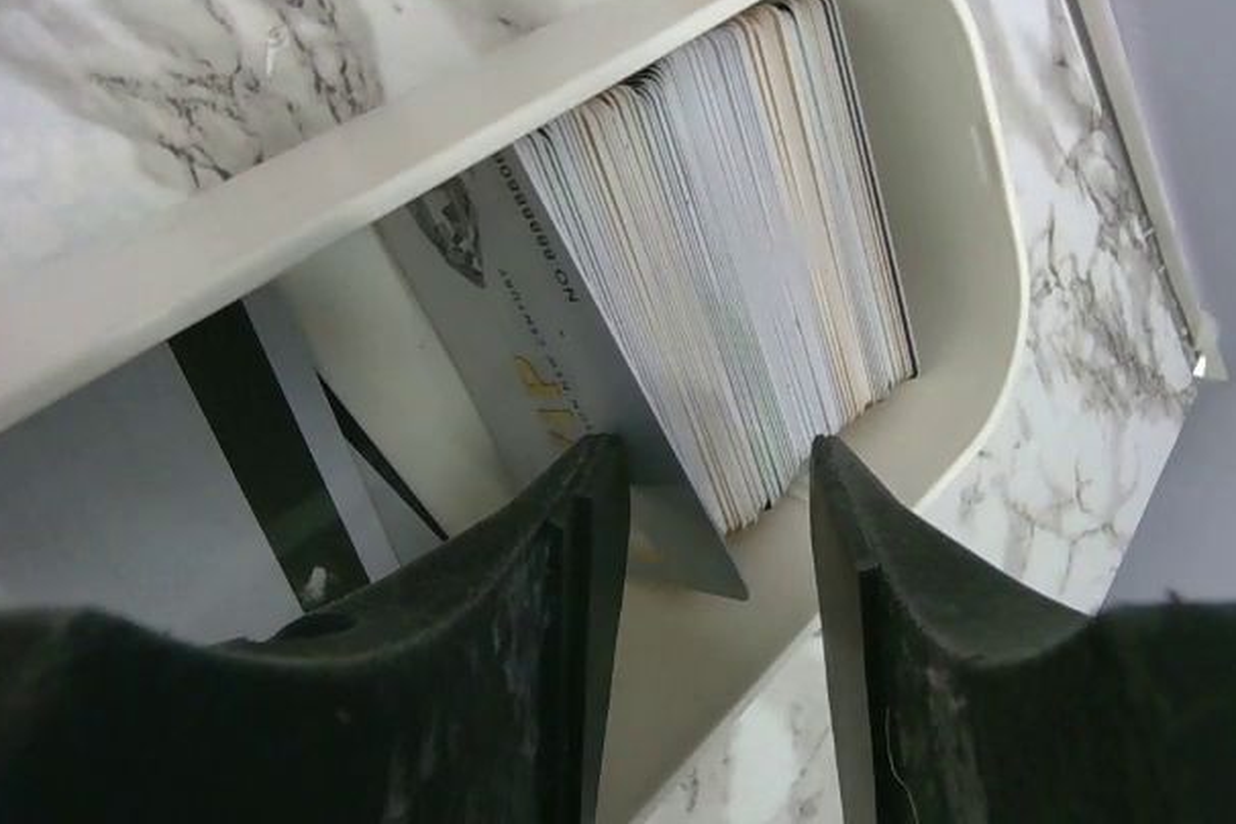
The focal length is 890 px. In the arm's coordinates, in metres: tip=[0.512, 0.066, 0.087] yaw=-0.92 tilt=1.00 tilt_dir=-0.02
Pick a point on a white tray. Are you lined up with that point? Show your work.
White tray: pixel (967, 253)
Going straight down, the gripper lands at: (691, 445)
Error right in the picture ≈ 0.059 m
Error up in the picture ≈ 0.031 m
Picture right, in the arm's axes = (cos(yaw), sin(yaw)) = (cos(-0.92), sin(-0.92)) = (0.606, -0.796)
Picture up, in the arm's axes = (-sin(yaw), cos(yaw)) = (0.796, 0.606)
Move = error right * picture right + error up * picture up = 0.059 * (0.606, -0.796) + 0.031 * (0.796, 0.606) = (0.060, -0.028) m
Target = tip + move = (0.512, 0.066) + (0.060, -0.028) = (0.572, 0.038) m
Length of the move = sqrt(0.060^2 + (-0.028)^2) = 0.066 m
Lined up (within 0.02 m)? 0.066 >= 0.02, so no
